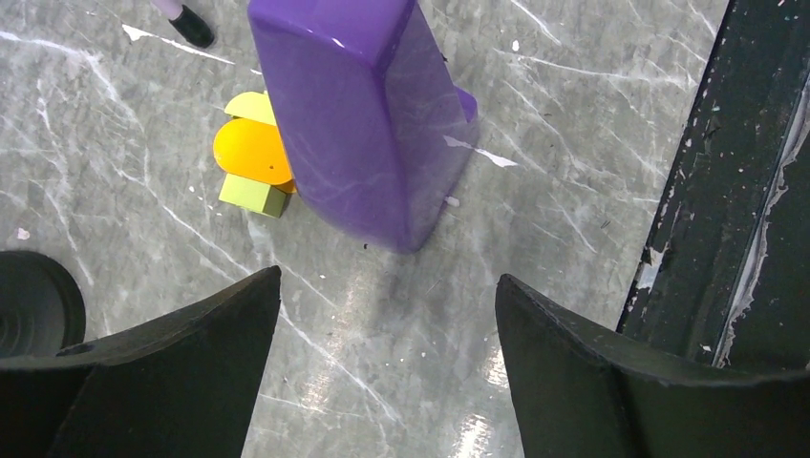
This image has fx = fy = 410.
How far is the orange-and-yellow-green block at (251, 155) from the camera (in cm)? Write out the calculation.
Real size: about 8.3 cm
Endpoints: (244, 92), (259, 212)
Size in pixels = sqrt((259 - 244)^2 + (212 - 92)^2) = 121 px
Distance = focal length * real size / size in pixels = 410 * 8.3 / 121 = 28.1 cm
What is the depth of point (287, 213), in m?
0.30
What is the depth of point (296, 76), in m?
0.12
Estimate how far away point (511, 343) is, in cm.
12.7
